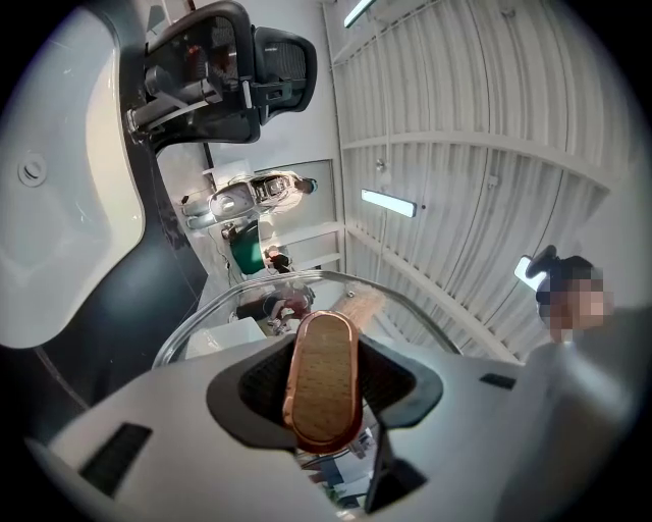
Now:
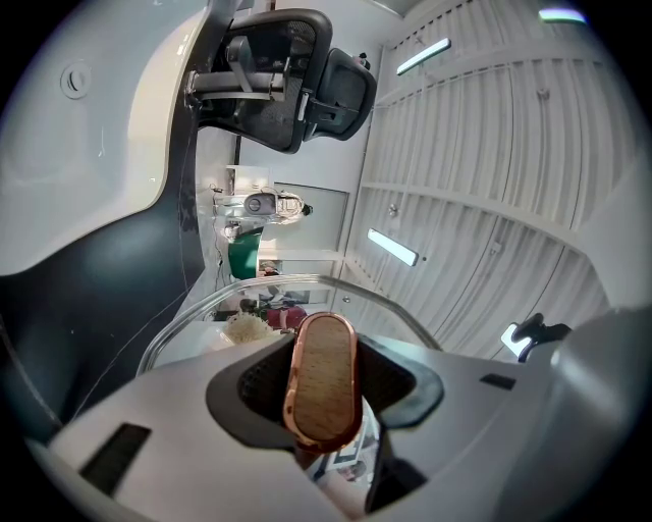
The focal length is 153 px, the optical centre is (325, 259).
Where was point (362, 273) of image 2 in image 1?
[366, 236]
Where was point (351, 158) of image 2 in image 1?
[324, 123]
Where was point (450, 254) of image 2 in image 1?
[448, 196]
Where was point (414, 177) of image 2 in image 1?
[393, 126]
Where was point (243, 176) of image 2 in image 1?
[222, 176]
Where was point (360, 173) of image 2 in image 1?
[337, 137]
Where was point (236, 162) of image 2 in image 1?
[211, 165]
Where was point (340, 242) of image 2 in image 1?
[337, 210]
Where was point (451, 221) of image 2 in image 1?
[442, 163]
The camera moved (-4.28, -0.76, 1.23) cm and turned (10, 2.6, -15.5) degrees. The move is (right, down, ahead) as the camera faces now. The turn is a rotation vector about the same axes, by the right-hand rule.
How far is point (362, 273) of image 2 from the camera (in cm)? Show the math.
In image 1: (366, 236)
Lens distortion: small
Without the rotation = (366, 236) rotated by (-10, -2.6, 15.5) degrees = (360, 273)
Shift in x = 360 - 362 = -2 px, too small to triangulate
Depth: about 341.7 cm
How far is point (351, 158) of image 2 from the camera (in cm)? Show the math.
In image 1: (324, 123)
Lens distortion: too large to triangulate
Depth: about 302.2 cm
